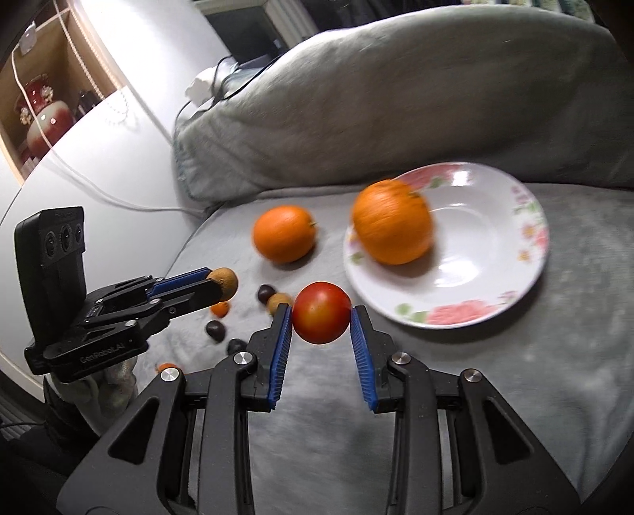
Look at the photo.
In which direction, left or right, would the floral white plate seen at (487, 256) travel across the frame if it were brought toward the middle?
Answer:
left
Suppose the smaller orange seen at (285, 233) and the red tomato seen at (322, 306) traded spots. Would the smaller orange seen at (285, 233) then be farther from the camera than the red tomato seen at (322, 306)?
Answer:
no
Nudging the floral white plate seen at (487, 256) so it sits further from the image's vertical centre line means moving it which way, left or right?
Answer:
right
